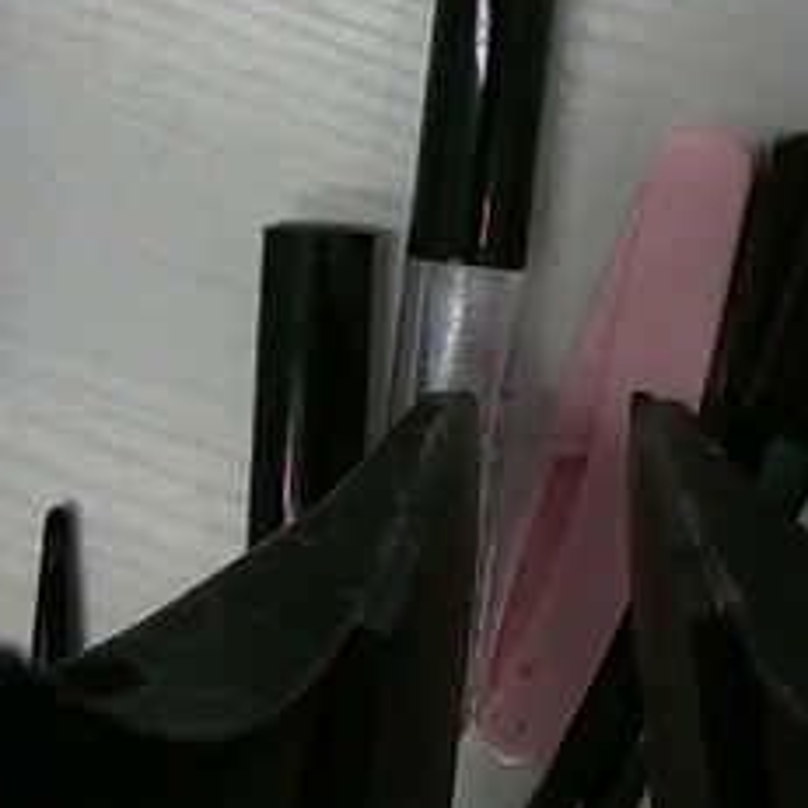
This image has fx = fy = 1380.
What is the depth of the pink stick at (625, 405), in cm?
16.6
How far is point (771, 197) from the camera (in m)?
0.15
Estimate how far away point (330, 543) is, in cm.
9.9
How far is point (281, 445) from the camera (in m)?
0.16
